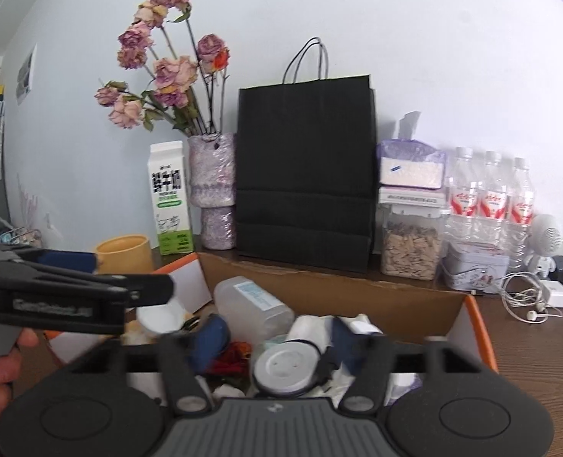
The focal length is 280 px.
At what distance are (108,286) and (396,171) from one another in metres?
0.387

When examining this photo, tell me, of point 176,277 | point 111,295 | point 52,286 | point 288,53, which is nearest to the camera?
point 52,286

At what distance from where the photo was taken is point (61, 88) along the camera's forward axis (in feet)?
2.976

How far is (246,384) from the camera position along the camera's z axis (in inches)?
7.95

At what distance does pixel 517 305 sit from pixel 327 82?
464 millimetres

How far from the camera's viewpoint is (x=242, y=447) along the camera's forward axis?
0.130ft

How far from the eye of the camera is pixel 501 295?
341 mm

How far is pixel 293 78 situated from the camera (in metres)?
0.533

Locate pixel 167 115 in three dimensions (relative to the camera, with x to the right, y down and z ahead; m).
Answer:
(-0.241, -0.245, 0.541)

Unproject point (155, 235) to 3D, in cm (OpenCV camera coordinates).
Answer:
(-38.6, 1.7, 81.6)

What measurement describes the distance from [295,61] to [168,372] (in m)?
0.606

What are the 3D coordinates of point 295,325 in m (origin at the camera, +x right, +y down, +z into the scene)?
(0.011, 0.072, 0.203)

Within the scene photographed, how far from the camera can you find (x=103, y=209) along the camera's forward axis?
2.996 feet

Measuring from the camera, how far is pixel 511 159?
393mm

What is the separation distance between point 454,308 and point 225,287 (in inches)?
9.10

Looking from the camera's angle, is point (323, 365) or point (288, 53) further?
point (288, 53)

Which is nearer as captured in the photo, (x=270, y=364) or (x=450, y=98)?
(x=270, y=364)

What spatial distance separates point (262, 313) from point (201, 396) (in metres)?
0.180

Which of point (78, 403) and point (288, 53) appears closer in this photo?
point (78, 403)

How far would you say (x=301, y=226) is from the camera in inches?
19.52

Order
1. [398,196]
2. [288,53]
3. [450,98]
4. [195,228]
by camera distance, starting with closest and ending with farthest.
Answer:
[398,196]
[450,98]
[288,53]
[195,228]

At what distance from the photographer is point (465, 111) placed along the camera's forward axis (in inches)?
16.62

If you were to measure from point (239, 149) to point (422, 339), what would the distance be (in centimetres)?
43.4
